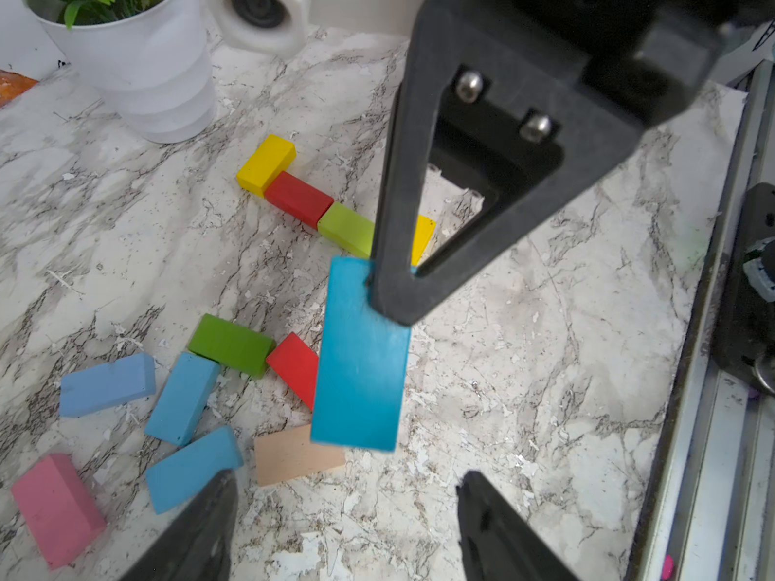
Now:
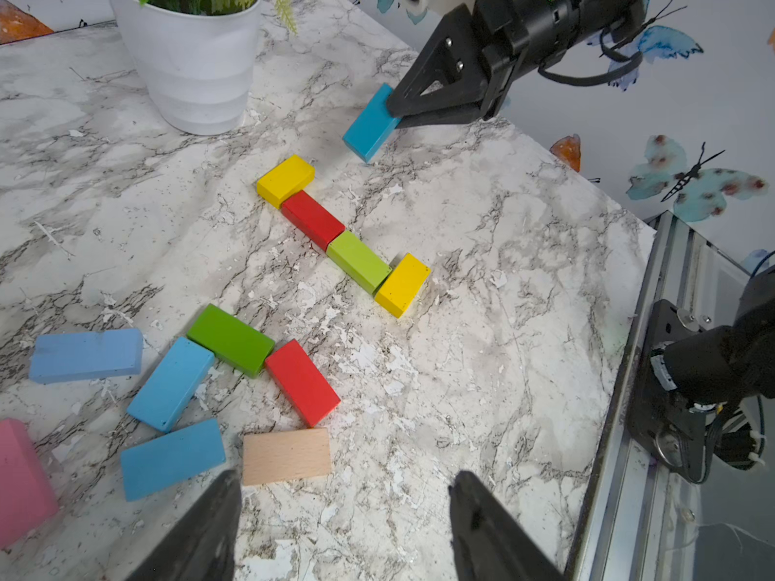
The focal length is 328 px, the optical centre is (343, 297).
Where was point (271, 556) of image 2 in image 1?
[299, 550]
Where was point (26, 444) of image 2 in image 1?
[69, 473]
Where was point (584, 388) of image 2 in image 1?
[649, 319]
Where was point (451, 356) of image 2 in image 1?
[473, 314]
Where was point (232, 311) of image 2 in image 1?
[230, 316]
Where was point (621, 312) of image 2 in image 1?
[698, 214]
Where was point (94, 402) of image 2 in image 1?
[121, 426]
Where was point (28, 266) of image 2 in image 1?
[49, 313]
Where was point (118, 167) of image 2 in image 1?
[108, 198]
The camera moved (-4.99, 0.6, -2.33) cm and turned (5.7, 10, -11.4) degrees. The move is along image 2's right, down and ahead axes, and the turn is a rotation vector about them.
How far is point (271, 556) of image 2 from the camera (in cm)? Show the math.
Same point in image 1: (299, 550)
Lens distortion: small, but non-square pixels can throw off triangulation
Depth by eye ~ 21.0 cm
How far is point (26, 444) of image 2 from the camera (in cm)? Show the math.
Same point in image 1: (69, 473)
Lens distortion: small, but non-square pixels can throw off triangulation
Depth by eye ~ 19.9 cm
